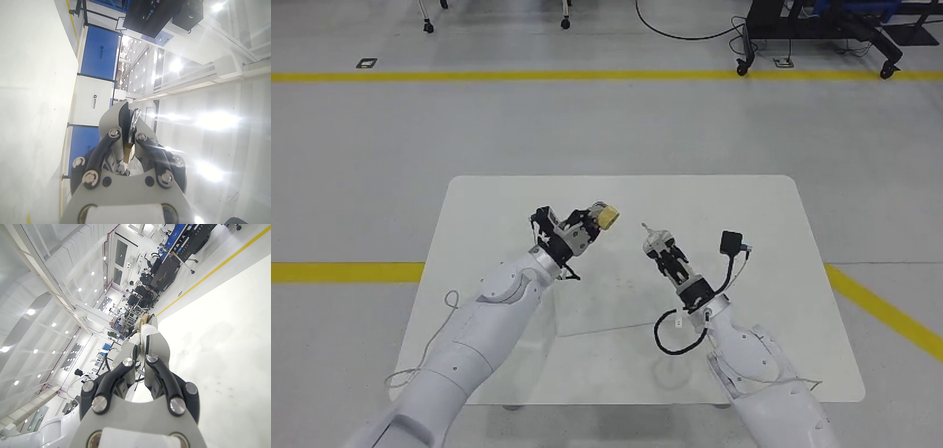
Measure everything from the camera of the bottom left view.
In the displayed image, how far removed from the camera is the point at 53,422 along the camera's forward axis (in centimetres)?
36.3

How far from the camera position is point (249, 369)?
197 millimetres

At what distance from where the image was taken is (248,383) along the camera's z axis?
18.9 centimetres

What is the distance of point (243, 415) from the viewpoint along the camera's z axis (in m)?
0.173

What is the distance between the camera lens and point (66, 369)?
264.83 inches

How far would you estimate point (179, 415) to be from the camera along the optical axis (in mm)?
61
